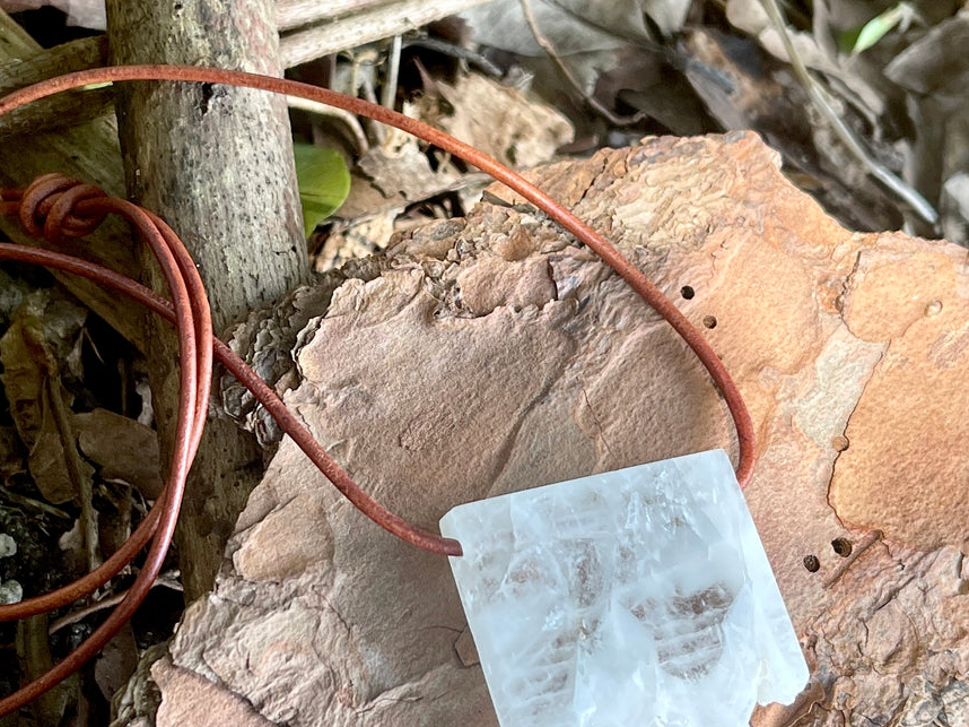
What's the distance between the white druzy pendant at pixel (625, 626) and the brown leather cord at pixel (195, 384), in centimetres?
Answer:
6.0
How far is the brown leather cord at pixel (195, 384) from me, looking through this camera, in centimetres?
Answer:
20.3
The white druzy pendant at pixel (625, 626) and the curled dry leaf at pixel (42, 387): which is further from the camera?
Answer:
curled dry leaf
